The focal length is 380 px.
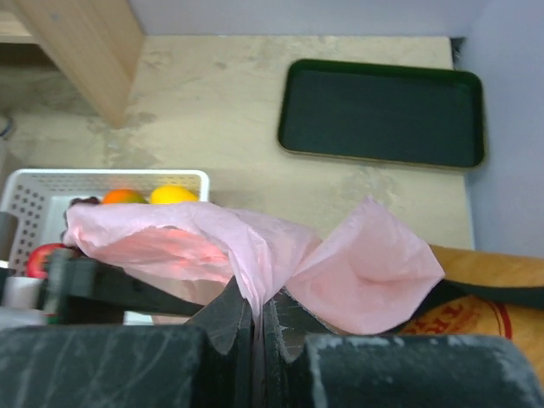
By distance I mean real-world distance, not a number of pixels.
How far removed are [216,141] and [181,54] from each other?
20.2cm

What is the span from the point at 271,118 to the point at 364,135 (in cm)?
15.6

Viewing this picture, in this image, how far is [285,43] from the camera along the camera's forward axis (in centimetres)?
68.8

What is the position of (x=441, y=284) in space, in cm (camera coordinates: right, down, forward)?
(16.2, 7.7, 36.2)

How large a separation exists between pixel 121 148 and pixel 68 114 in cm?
13.4

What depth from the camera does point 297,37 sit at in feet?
2.268

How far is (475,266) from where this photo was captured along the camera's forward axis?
1.212 feet

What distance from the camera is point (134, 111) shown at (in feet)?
2.160

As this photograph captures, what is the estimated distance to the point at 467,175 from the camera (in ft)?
1.905

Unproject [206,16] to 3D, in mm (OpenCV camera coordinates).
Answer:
(-116, -333, 666)

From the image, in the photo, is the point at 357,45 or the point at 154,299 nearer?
the point at 154,299

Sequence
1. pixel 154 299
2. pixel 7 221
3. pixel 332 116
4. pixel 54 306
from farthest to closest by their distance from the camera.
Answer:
1. pixel 332 116
2. pixel 7 221
3. pixel 154 299
4. pixel 54 306

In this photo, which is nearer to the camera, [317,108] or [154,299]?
[154,299]

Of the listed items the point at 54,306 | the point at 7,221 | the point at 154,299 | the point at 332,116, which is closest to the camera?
the point at 54,306

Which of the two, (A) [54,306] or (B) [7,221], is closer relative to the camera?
(A) [54,306]

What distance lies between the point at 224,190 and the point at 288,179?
10.2 cm

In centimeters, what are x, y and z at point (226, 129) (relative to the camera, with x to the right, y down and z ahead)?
(-7.6, -12.4, 63.2)

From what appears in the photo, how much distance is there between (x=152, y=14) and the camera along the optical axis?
2.189 ft

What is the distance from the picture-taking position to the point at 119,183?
0.548 metres

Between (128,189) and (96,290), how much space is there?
1.245ft

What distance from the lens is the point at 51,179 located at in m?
0.551

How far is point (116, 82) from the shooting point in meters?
0.627

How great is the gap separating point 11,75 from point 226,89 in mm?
427
